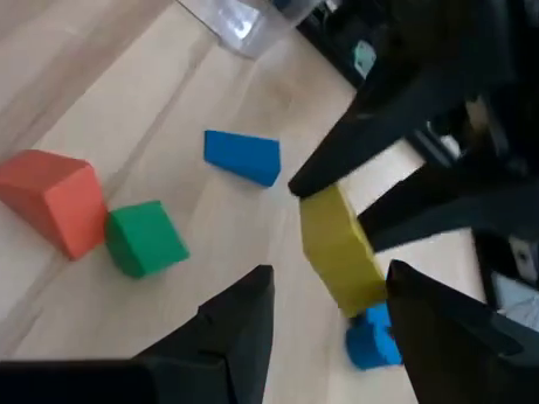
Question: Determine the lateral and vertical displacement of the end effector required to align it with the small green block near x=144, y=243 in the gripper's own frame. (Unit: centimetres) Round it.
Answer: Left: 9 centimetres, down: 3 centimetres.

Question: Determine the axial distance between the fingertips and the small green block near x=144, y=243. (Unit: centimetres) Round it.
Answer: Approx. 9 centimetres.

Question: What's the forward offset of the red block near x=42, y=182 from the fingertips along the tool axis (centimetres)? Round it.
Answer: Approx. 7 centimetres.

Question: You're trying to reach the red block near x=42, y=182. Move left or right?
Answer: Left.

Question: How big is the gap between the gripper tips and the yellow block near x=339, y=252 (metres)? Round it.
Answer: Approx. 0.01 metres.

